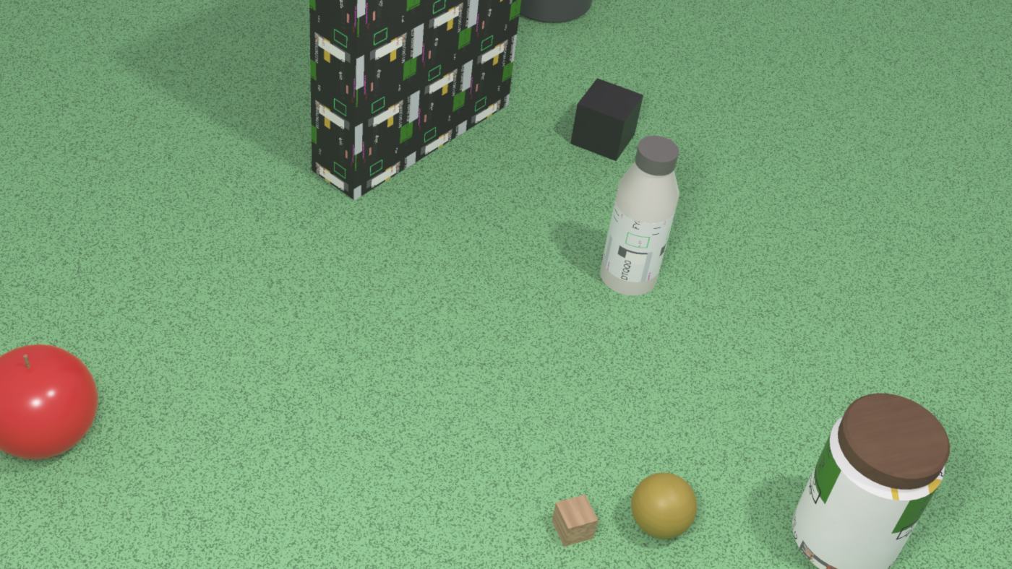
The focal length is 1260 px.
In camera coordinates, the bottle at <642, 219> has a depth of 93.0cm.
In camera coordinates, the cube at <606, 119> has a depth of 107.8cm.
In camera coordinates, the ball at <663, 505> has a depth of 80.2cm.
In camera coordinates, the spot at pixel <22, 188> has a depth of 100.4cm.
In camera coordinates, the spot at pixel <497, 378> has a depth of 91.4cm.
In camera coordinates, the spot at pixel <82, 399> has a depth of 80.1cm.
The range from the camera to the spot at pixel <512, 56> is 110.2cm.
